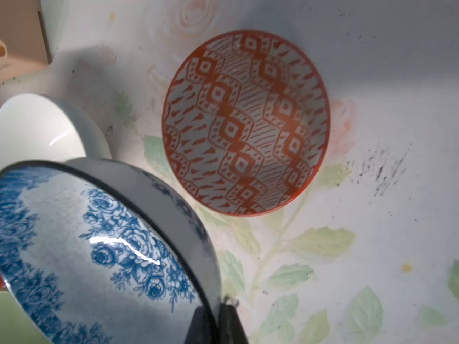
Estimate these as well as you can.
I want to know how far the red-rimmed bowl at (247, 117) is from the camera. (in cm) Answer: 20.1 centimetres
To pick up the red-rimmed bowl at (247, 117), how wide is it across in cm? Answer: 11.3 centimetres
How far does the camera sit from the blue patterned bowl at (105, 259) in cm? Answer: 14.5 centimetres
